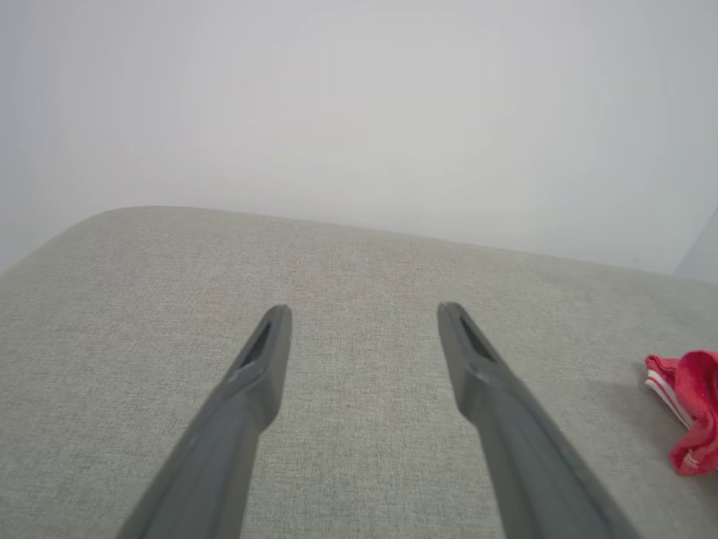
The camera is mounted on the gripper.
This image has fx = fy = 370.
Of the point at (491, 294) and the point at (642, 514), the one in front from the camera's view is the point at (642, 514).
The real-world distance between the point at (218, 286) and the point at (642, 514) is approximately 0.337 meters.
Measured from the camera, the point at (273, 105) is 0.554 meters away.
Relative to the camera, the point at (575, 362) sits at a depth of 0.298 meters.
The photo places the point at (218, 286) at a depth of 0.328 meters.
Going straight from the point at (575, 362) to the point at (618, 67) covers 0.503 meters.
